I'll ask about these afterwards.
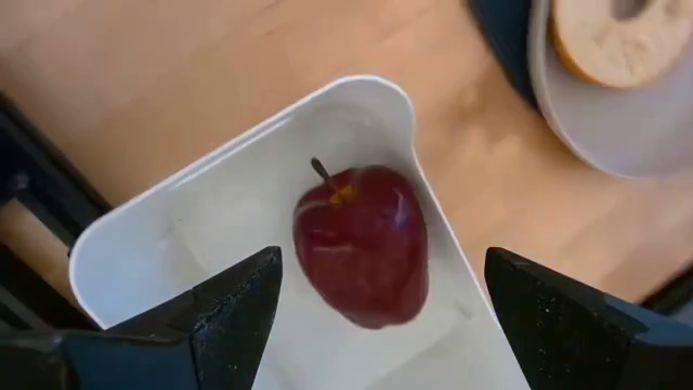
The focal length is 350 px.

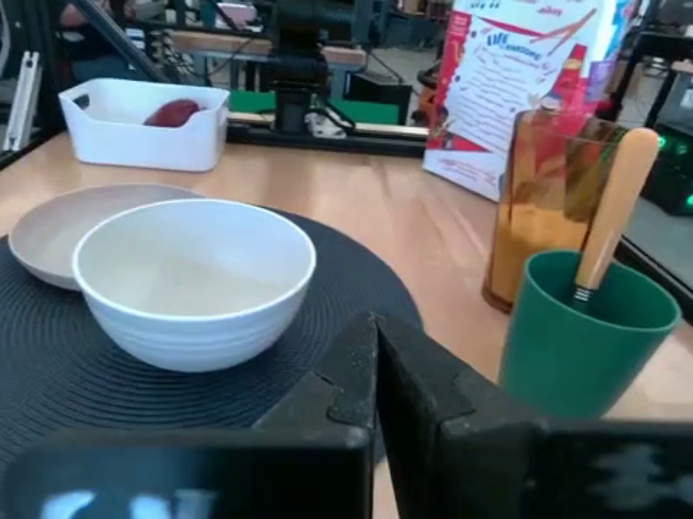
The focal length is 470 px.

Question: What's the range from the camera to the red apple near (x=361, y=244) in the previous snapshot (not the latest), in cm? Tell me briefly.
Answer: Depth: 15.2 cm.

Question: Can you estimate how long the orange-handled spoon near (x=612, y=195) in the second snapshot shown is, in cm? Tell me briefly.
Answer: Estimated 10.4 cm.

